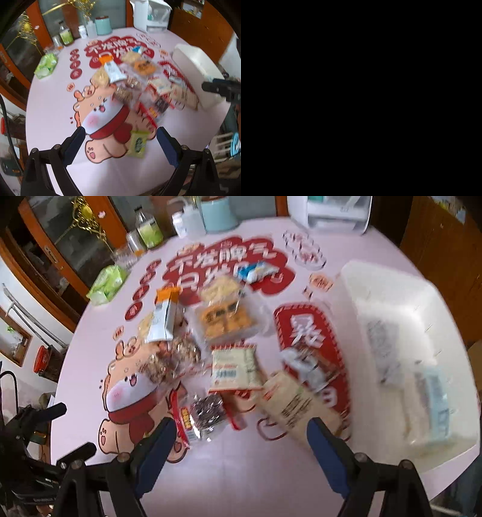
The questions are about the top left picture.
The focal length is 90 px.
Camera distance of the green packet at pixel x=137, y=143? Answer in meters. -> ~0.219 m
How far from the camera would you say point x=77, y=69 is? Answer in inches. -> ~13.4 in
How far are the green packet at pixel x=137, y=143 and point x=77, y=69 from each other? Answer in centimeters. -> ~34.8 cm
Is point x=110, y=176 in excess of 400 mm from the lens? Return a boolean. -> false
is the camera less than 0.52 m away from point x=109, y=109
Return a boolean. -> true
